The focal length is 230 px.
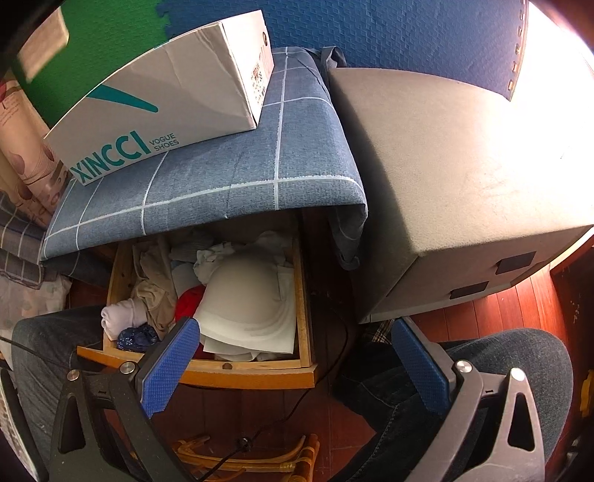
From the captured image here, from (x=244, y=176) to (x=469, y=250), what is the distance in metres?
0.194

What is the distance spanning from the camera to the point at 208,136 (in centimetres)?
19.1

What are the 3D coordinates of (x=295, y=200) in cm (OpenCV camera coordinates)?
(0.0, -3.4, 15.2)

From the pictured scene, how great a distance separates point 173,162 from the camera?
0.613 ft

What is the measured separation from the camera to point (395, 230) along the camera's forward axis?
0.571ft

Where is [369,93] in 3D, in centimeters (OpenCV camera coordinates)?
(10.7, -22.8, 26.1)

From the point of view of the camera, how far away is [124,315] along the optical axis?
29.4 cm

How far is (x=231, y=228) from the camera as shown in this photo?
40.1 centimetres

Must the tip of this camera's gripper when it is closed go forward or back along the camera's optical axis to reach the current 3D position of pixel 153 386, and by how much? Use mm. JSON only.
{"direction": "back", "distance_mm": 70}

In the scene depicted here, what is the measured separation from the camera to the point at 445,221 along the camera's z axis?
0.156 m

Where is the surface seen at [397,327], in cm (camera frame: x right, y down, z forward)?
(4.9, 3.7, 9.8)

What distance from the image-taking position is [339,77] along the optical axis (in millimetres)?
300

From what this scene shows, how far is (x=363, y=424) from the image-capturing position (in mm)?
442

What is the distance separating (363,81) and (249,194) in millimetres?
306

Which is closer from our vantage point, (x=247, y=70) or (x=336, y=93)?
(x=247, y=70)

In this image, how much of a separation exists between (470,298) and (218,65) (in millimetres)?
594

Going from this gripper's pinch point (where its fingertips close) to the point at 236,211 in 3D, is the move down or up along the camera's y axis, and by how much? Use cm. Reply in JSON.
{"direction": "up", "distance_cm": 6.4}

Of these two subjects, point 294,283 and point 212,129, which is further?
point 294,283

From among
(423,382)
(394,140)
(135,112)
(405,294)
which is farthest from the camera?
(405,294)

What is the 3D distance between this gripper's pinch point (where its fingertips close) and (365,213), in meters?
0.086

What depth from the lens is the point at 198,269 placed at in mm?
330

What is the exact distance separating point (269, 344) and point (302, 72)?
359 mm

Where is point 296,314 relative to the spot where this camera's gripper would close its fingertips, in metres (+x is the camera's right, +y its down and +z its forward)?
(0.000, 0.041, 0.147)

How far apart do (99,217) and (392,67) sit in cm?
66.9

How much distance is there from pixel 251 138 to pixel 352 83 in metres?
0.233

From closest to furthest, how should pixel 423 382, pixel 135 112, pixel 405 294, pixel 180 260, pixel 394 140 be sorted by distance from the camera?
1. pixel 423 382
2. pixel 135 112
3. pixel 394 140
4. pixel 405 294
5. pixel 180 260
